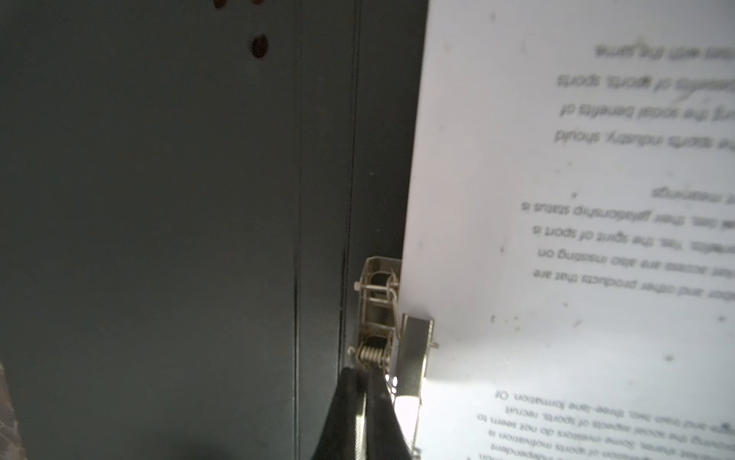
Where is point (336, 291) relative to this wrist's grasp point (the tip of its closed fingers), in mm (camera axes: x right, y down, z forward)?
(-9, -25, 23)

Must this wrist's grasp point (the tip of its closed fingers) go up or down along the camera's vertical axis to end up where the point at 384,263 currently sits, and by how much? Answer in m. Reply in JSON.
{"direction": "up", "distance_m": 0.039}

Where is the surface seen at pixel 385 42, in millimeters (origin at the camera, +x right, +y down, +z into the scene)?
(9, -61, 88)

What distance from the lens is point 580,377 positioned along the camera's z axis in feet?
0.29

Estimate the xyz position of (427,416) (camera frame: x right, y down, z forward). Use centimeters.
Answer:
(2.7, 6.7, 10.1)

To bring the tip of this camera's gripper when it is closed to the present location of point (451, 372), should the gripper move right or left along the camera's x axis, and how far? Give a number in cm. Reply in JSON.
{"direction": "right", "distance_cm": 3.6}

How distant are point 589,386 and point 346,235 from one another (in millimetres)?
101

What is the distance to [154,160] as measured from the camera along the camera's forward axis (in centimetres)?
12.0

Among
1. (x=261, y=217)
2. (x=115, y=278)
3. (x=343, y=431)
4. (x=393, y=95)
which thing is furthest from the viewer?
(x=115, y=278)

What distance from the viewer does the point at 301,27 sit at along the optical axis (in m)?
0.09

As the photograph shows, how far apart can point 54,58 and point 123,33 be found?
42mm

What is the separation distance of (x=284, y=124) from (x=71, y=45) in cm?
10.5

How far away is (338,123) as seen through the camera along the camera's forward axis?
98 mm

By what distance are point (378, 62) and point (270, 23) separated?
4.3 cm

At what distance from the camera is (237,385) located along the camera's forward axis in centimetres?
14.6

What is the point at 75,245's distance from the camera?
0.14 metres

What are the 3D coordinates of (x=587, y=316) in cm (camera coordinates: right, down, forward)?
(7.6, 2.6, 8.5)

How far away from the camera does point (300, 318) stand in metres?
0.12

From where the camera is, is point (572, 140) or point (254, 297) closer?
point (572, 140)

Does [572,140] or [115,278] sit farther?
[115,278]

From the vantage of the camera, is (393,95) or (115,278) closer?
(393,95)

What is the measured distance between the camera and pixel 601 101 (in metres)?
0.07

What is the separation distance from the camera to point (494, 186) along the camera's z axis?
0.08 meters

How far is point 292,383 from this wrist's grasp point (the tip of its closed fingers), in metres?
0.06

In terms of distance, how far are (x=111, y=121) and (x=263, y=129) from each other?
3.06 inches

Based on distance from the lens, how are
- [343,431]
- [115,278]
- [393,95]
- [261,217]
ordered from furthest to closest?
[115,278], [261,217], [393,95], [343,431]

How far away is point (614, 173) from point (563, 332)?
5.0cm
